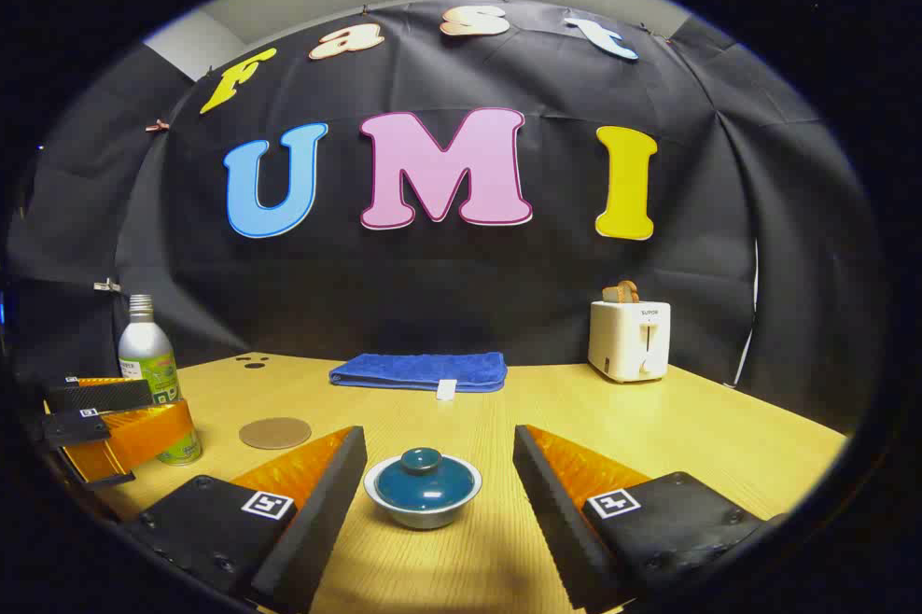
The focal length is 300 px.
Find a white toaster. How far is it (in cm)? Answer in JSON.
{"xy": [629, 339], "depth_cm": 48.4}
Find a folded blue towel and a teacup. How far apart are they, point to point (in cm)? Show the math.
Folded blue towel: pixel (421, 371), depth ≈ 62.0 cm
Teacup: pixel (423, 500), depth ≈ 15.2 cm
Gap across the image ≈ 3.4 cm
Depth gap = 62.0 - 15.2 = 46.8 cm
Straight-line distance = sqrt(gap across the image^2 + depth gap^2) = sqrt(3.4^2 + 46.8^2) = 46.9 cm
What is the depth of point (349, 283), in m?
0.723
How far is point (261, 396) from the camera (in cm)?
47.1
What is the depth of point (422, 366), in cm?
66.5
